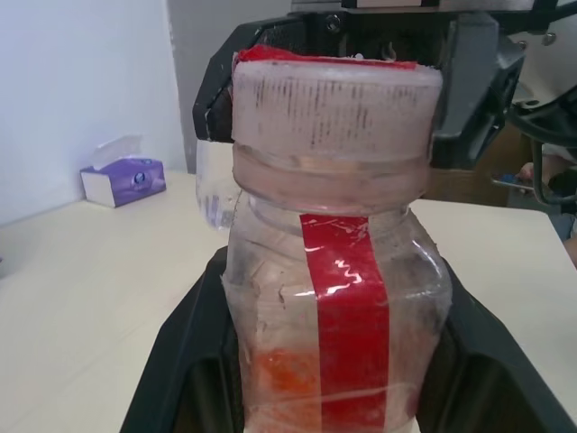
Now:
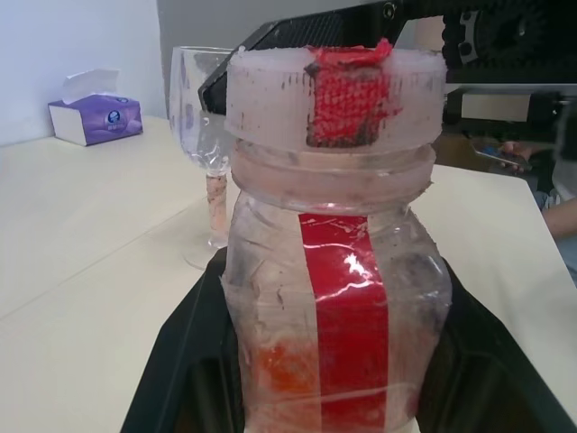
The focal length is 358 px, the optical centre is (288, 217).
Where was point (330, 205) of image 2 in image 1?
moved
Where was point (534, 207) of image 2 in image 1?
[555, 239]
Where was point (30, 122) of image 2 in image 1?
[64, 188]
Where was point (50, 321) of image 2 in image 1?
[91, 392]
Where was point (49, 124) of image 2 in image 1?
[80, 189]
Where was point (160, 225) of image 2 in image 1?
[189, 286]
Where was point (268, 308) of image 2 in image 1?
moved
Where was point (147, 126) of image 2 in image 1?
[170, 183]
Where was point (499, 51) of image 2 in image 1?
moved
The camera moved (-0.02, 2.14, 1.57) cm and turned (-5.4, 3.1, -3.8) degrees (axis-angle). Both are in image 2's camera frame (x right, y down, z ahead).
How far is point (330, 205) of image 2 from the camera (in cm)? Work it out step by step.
Same point in image 1: it moved, so can't triangulate
Depth by eye: about 6.0 cm
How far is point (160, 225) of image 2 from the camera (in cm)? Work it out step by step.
Same point in image 1: (189, 286)
Lens distortion: small
With the camera's turn undone = (189, 286) rotated by (5.4, -3.1, 3.8) degrees = (166, 245)
Shift in y = 245 - 225 = 20 px
Pixels from centre = 245 - 217 = 28 px
Depth = (focal length * move down - pixels from centre * move ahead) / shift = (358 * 2.14 - 28 * 1.57) / 20 = (766.12 - 43.96) / 20 = 722.16 / 20 = 36.1 cm
